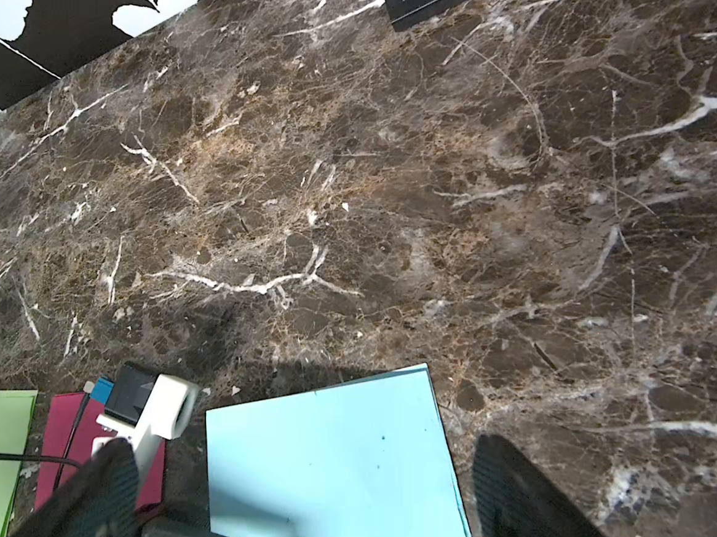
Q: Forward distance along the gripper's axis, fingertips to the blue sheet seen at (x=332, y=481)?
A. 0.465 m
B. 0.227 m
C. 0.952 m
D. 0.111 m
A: D
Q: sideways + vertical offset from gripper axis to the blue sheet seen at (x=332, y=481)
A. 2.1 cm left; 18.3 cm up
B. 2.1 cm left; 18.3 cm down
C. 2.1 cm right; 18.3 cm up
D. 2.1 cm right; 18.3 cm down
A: D
